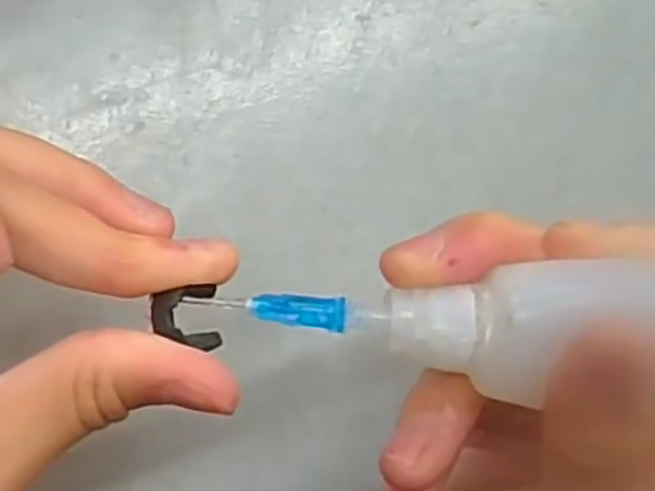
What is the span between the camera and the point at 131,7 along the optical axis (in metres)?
0.235

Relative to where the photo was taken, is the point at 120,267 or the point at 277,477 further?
the point at 277,477

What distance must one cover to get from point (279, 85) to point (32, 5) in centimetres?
7.3

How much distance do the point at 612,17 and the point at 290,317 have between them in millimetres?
150

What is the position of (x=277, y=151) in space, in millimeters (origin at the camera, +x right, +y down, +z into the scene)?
(-14, -26, 238)

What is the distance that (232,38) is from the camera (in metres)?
0.238

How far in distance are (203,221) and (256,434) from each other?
0.059 m

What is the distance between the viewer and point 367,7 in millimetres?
244

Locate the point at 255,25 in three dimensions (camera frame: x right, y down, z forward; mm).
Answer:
(-20, -62, 239)

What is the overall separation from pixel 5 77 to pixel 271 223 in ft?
0.274

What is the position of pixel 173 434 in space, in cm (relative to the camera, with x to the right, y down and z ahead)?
(-4.1, 5.0, 23.1)

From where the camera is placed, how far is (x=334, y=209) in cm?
24.0

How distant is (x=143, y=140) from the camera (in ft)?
0.766

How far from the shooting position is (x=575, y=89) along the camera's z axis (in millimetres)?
252

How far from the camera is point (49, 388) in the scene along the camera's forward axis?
0.156 metres

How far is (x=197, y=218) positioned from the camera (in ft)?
0.768

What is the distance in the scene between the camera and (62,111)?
0.753 feet

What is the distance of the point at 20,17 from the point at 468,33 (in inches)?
4.99

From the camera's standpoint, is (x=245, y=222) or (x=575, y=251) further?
(x=245, y=222)

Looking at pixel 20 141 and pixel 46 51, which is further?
pixel 46 51

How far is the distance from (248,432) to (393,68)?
0.109m
